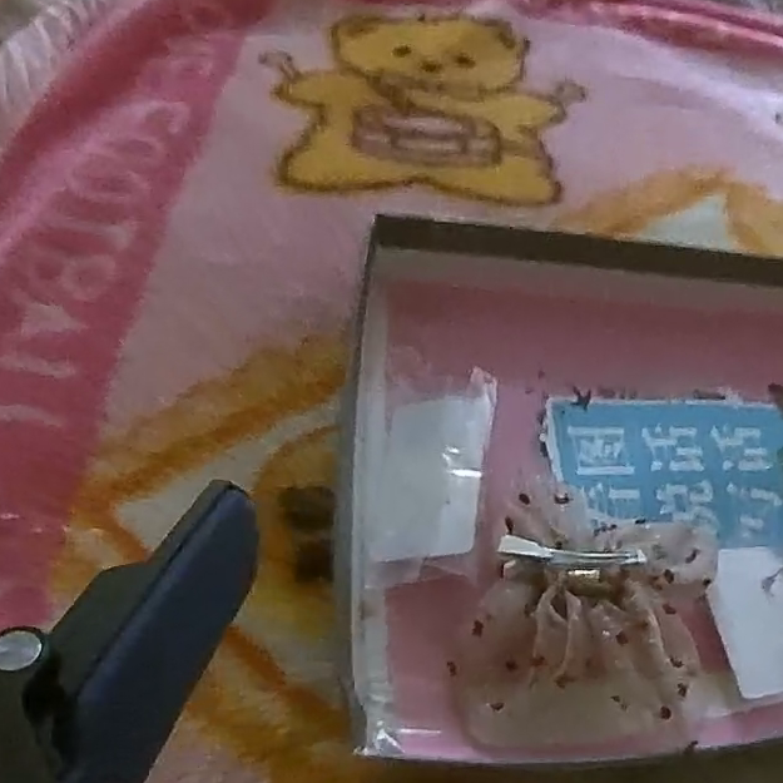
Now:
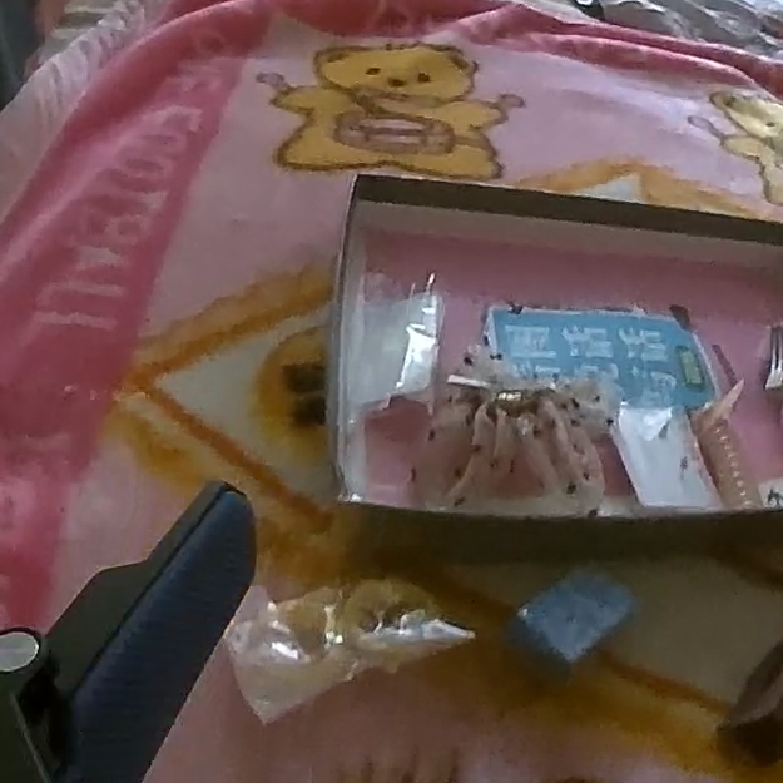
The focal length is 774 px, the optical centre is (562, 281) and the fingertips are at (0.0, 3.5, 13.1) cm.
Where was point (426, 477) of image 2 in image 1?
[468, 675]
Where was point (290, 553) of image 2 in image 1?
[292, 767]
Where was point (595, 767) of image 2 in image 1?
out of view
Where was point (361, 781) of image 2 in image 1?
out of view
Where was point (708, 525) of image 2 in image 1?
out of view
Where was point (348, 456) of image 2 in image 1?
[366, 637]
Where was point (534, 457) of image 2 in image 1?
[616, 666]
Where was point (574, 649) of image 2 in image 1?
out of view
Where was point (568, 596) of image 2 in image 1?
out of view
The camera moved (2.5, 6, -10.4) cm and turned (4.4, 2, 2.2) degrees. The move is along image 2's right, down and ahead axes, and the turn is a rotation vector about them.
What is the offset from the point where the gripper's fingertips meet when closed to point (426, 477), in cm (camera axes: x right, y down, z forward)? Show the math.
In image 1: (468, 675)
Lens distortion: too large to triangulate
Depth ≈ 30.5 cm
Right of the camera ≈ -5.5 cm
Down from the camera ≈ 8.0 cm
From the fingertips = (right, down, depth) - fingertips = (-5.5, 8.0, 30.5) - (0.0, 3.5, 13.1) = (-5.5, 4.5, 17.4) cm
Would closing now pinch that exact spot? no
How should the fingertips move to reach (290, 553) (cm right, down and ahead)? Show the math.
In image 1: (292, 767)
Lens distortion: too large to triangulate
Depth ≈ 28.3 cm
Right of the camera ≈ -10.9 cm
Down from the camera ≈ 10.9 cm
From the fingertips = (right, down, depth) - fingertips = (-10.9, 10.9, 28.3) - (0.0, 3.5, 13.1) = (-10.9, 7.4, 15.2) cm
Would closing now pinch that exact spot? no
